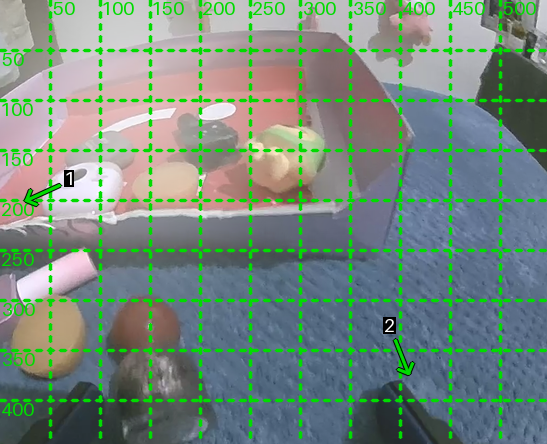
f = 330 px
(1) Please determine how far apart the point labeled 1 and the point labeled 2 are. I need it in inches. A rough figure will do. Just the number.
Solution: 11
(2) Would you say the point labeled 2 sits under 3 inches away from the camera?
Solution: No
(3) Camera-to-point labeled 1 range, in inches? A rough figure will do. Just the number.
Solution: 8
